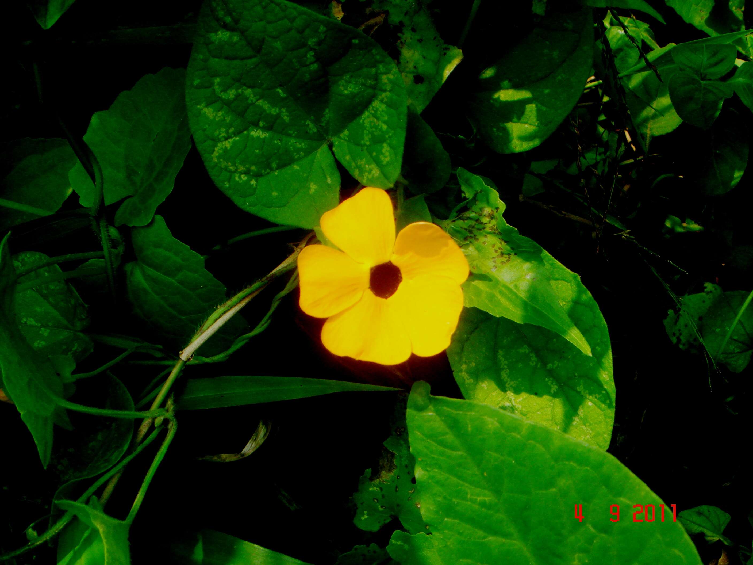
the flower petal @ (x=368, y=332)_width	2.0 centimetres
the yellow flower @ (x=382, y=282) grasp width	4.0 centimetres
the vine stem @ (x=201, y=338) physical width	0.3 centimetres
